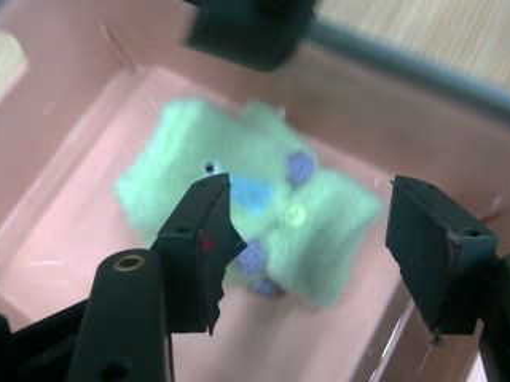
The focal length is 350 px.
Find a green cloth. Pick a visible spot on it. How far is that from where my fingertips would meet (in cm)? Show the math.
Where the fingertips would meet: at (308, 214), depth ≈ 11.4 cm
Green cloth: at (305, 218), depth ≈ 15.7 cm
Forward = object depth - fingertip depth = 15.7 - 11.4 = 4.3 cm
Right of the fingertips ≈ 0.2 cm
Down from the fingertips ≈ 0.5 cm
Total distance = √(forward² + right² + down²) = √(4.3² + 0.2² + 0.5²) = 4.3 cm
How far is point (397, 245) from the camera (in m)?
0.10
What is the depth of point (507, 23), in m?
0.22
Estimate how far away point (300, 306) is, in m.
0.18
